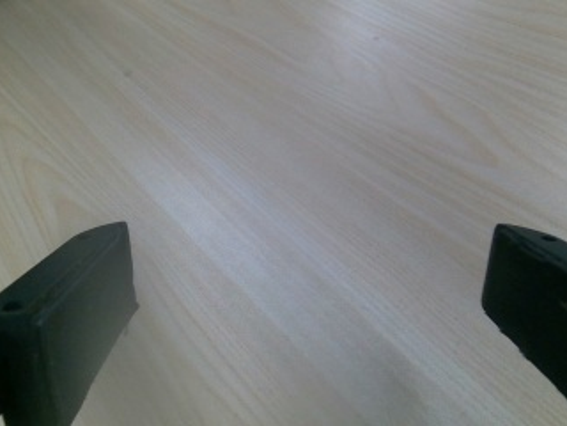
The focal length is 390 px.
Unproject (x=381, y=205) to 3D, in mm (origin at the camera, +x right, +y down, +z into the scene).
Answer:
(45, -4, 178)

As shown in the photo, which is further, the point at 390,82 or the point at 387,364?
the point at 390,82

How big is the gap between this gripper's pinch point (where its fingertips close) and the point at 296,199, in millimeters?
71

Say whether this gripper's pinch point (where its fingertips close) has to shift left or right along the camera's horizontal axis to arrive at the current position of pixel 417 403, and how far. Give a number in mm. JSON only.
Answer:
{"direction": "right", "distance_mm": 41}

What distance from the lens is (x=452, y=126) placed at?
0.656 ft

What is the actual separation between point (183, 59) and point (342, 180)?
0.451ft

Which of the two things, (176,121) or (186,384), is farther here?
(176,121)

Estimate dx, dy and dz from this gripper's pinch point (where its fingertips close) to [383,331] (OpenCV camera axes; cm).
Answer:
(3.3, 3.9, 3.7)

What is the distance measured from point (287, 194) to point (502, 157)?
0.345ft

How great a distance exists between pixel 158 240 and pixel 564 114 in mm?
212

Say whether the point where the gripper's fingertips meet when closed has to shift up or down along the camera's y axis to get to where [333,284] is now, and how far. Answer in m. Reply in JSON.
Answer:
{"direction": "down", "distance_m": 0.023}

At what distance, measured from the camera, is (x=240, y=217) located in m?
0.180

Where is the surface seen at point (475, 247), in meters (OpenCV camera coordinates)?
(0.081, 0.015, 0.164)

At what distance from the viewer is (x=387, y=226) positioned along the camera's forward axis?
172 millimetres

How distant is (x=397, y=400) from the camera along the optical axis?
13.6cm

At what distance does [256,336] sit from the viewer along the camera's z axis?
15.1 cm

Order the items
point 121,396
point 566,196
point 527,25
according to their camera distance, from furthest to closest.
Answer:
point 527,25
point 566,196
point 121,396

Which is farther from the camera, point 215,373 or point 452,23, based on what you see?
point 452,23

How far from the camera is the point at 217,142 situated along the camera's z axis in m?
0.205

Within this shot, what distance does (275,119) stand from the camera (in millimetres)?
211

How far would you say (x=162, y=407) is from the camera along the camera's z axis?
5.50 inches

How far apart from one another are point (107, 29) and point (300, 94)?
158 millimetres

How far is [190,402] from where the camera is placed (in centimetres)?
14.0

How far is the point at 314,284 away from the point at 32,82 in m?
0.226

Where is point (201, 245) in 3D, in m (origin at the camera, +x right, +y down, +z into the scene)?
(-0.037, 0.015, 0.173)

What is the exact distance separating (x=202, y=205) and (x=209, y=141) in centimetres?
4.1

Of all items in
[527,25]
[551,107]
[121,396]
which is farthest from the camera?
[527,25]
